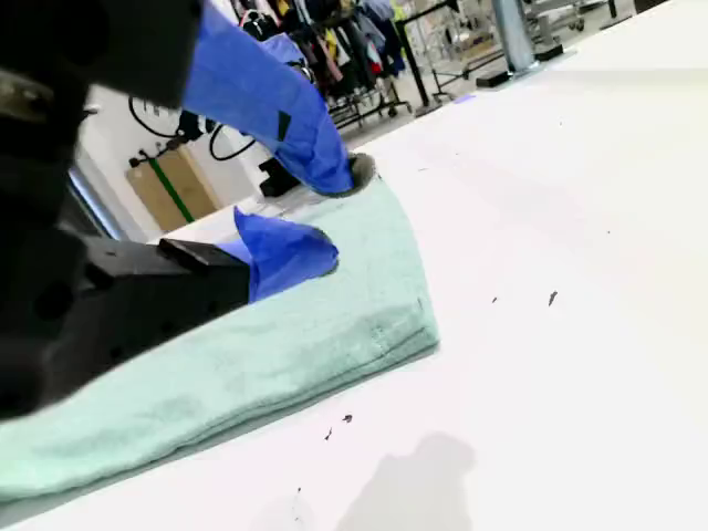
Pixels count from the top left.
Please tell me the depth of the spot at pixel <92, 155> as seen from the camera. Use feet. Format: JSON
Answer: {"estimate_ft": 9.9}
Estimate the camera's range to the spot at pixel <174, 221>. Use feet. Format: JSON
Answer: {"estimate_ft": 10.5}
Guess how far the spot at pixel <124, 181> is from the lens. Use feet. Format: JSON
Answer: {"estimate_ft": 10.2}
